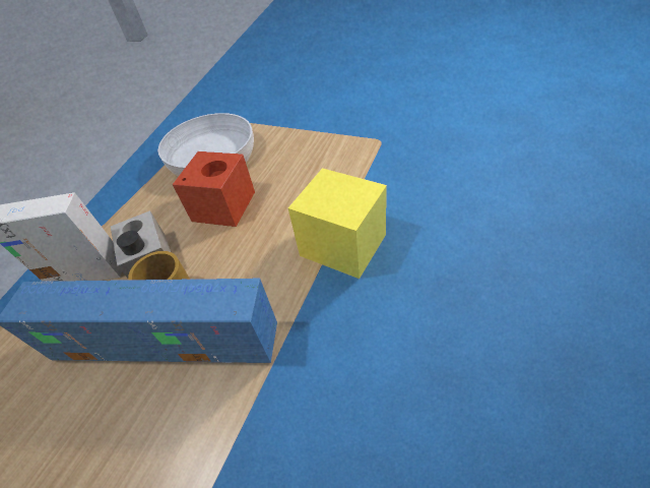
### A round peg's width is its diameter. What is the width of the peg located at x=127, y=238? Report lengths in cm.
2.3 centimetres.

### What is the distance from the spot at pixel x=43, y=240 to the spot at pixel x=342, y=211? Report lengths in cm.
29.9 centimetres.

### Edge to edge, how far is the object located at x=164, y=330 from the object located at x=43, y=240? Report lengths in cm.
5.1 centimetres.

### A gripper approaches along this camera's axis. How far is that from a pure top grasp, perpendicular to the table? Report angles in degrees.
42 degrees.

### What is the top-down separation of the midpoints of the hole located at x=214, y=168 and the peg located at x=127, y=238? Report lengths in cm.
12.4 centimetres.

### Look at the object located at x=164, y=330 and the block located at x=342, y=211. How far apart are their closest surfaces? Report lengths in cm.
8.2 centimetres.

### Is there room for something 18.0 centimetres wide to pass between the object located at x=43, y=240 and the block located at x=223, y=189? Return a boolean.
False

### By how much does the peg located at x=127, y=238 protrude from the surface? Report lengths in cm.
1.4 centimetres.

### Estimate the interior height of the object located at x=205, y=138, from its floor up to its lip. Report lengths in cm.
2.8 centimetres.

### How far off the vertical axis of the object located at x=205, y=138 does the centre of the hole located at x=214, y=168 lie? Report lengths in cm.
12.1 centimetres.

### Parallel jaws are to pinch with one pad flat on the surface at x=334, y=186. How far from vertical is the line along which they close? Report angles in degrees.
0 degrees.

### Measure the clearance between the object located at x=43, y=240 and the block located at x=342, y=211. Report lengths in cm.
20.6 centimetres.

